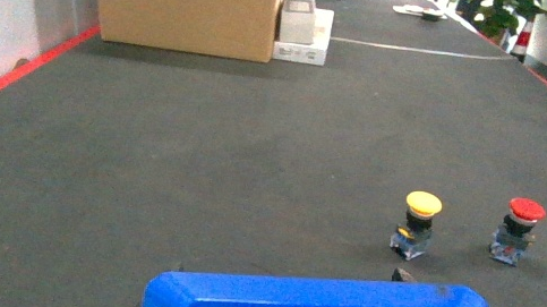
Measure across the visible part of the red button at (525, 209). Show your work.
True span ≈ 3.9 cm
Edges: (510, 205), (545, 214)
Span in the image = √((545 - 510)² + (214 - 205)²) = 36 px
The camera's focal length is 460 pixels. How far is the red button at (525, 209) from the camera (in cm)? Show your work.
Distance from the camera = focal length × true span / span in the image = 460 × 3.9 / 36 = 49.8 cm
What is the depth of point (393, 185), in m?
0.71
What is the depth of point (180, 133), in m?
0.81
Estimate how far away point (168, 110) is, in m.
0.89
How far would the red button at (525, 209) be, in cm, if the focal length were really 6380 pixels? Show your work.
Distance from the camera = focal length × true span / span in the image = 6380 × 3.9 / 36 = 691.2 cm
